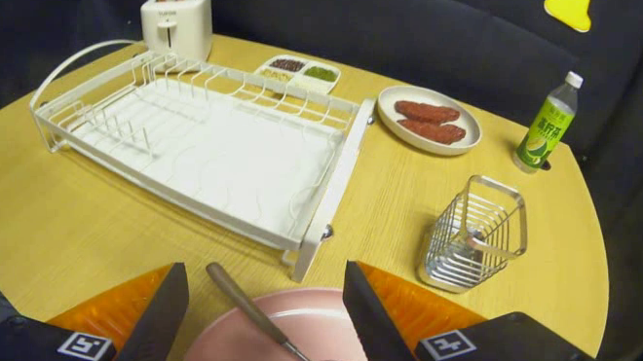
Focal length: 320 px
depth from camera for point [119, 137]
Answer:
0.379 m.
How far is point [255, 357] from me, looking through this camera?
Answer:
0.223 m.
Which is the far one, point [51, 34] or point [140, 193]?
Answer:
Point [51, 34].
